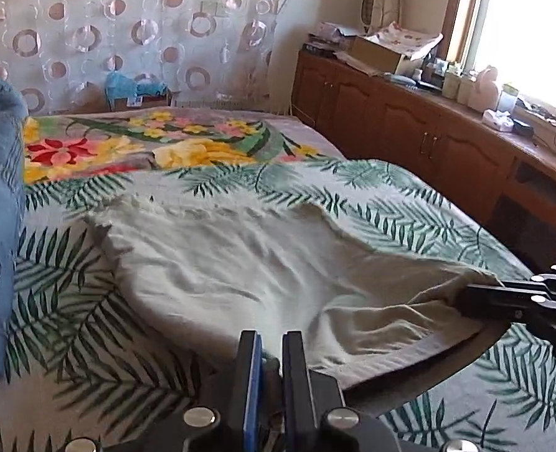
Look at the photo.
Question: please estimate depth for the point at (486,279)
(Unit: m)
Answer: 0.19

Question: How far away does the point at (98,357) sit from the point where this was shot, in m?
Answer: 0.21

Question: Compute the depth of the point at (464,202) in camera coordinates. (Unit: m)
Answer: 1.44

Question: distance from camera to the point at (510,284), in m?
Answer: 0.19

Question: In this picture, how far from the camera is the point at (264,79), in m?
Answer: 2.17

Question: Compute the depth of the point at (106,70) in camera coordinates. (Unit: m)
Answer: 1.75

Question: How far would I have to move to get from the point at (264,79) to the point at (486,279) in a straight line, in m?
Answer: 2.18

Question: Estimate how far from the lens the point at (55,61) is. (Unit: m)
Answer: 1.59

